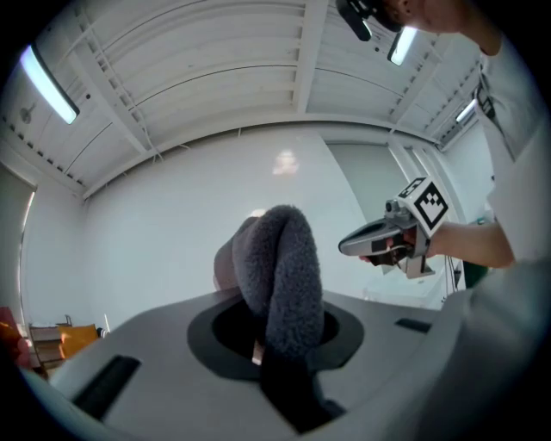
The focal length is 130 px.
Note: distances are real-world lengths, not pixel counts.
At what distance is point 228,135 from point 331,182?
4.277 feet

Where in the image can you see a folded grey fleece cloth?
(281, 267)

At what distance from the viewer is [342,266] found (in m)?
0.94

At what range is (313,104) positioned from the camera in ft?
4.25

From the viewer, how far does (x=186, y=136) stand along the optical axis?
113.0cm

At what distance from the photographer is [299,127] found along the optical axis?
1.46 meters

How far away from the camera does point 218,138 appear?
1.34 metres

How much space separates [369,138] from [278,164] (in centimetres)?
183.5

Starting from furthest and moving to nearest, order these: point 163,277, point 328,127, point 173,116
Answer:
point 328,127, point 173,116, point 163,277

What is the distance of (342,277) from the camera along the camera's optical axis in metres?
0.91

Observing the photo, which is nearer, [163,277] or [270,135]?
[163,277]

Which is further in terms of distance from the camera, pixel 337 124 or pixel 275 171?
pixel 337 124

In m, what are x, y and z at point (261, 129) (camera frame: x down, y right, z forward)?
(-1.118, -0.163, 1.403)

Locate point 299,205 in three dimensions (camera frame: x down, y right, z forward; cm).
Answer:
(-12.8, 21.0, 109.4)

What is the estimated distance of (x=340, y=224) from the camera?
105.7 cm

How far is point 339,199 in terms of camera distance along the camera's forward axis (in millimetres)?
1136

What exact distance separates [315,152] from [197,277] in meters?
1.67

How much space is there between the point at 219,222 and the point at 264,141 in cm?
101.9
